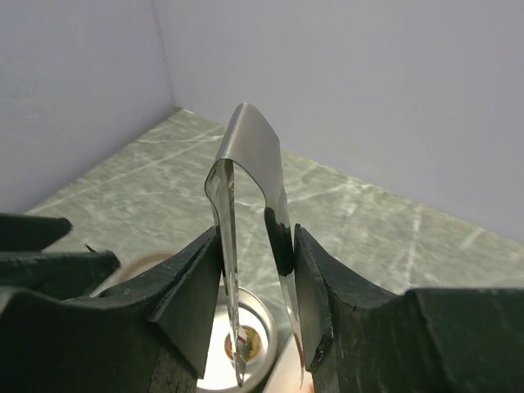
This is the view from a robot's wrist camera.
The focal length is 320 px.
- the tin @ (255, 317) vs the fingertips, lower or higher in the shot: lower
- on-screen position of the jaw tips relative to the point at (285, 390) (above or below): above
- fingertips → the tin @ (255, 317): 0.255 meters
